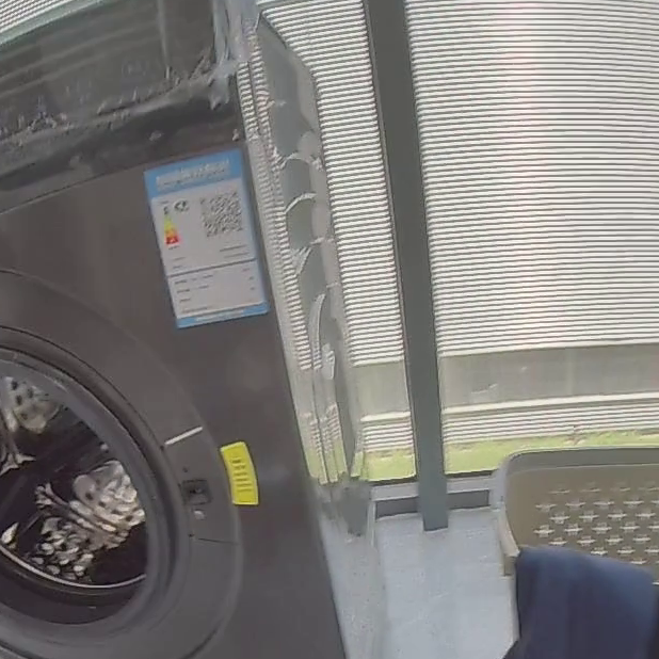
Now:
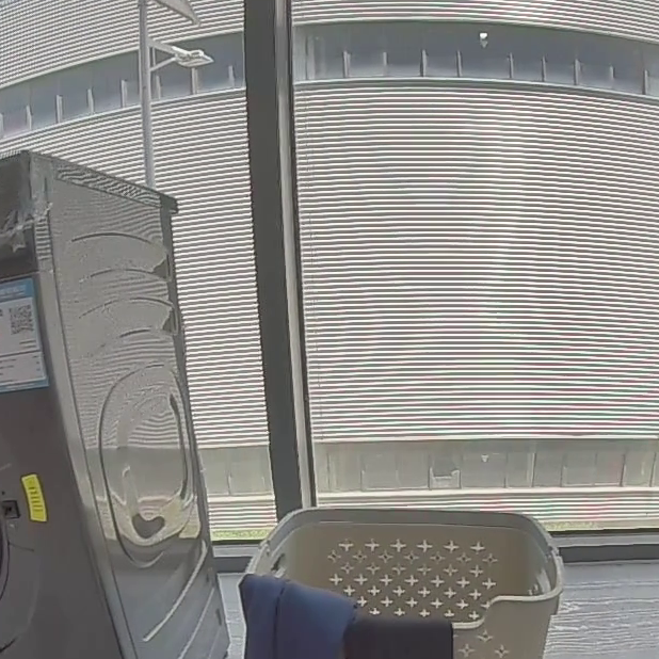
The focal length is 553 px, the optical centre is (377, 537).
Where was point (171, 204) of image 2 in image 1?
[315, 83]
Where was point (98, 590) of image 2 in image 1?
[320, 569]
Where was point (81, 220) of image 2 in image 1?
[272, 79]
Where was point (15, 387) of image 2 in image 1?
[212, 317]
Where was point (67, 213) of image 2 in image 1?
[262, 65]
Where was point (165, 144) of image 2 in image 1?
hidden
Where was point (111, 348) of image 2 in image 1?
[307, 259]
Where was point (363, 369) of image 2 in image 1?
[498, 282]
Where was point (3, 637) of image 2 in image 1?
[178, 648]
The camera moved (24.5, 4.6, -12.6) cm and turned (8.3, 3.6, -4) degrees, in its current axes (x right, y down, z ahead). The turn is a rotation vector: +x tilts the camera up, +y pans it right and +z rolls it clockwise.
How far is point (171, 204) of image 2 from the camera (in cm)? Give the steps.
Match in image 1: (315, 83)
Lens distortion: too large to triangulate
Depth by eye: about 75.6 cm
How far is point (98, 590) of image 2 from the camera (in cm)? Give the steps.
Match in image 1: (320, 569)
Lens distortion: too large to triangulate
Depth by eye: about 60.5 cm
